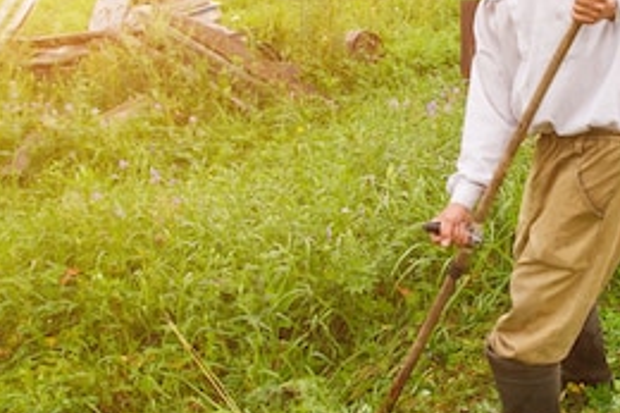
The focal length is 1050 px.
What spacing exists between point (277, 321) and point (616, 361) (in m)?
1.32

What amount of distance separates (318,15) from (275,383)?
4260 mm

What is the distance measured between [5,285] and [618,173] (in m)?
2.75

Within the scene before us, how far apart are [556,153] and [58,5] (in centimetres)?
835

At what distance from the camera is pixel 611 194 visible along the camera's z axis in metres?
3.15

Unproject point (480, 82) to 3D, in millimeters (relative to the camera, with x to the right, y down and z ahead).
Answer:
(556, -404, 3390)

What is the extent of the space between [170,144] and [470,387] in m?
2.95

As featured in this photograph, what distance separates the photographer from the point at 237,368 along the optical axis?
13.5 ft

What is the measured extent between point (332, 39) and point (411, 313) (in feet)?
11.6

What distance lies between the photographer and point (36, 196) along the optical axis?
5.86 meters

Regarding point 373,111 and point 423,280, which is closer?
point 423,280

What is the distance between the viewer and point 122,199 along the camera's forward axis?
5077 millimetres

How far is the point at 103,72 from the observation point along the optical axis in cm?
729

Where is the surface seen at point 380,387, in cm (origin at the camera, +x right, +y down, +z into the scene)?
(27, 68, 401)

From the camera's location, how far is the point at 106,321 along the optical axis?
443 centimetres

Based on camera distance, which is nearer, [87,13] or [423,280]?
[423,280]

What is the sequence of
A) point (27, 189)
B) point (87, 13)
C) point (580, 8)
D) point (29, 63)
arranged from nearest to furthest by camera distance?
point (580, 8), point (27, 189), point (29, 63), point (87, 13)

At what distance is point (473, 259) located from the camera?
14.5ft

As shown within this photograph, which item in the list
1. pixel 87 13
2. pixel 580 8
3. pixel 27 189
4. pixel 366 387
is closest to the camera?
pixel 580 8

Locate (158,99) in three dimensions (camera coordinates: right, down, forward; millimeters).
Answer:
(-962, -690, 6793)

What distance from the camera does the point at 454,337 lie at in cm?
418

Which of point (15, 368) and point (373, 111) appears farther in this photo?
point (373, 111)

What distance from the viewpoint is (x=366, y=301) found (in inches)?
171
